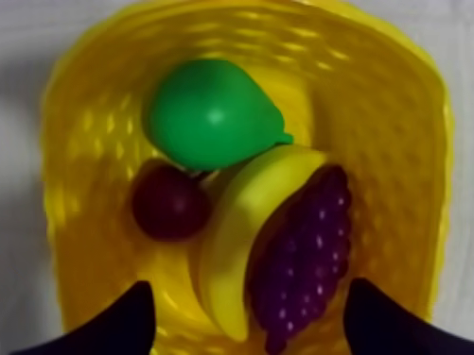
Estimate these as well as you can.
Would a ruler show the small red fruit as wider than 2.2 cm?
yep
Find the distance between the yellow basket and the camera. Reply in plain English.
Looks like 16.9 cm.
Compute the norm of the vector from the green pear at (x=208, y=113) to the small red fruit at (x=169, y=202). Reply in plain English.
About 5.9 cm.
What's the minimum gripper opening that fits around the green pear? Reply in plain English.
Close to 7.3 cm.
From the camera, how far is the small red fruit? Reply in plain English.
I'd say 21.7 cm.
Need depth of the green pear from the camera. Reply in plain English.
That's 19.5 cm.
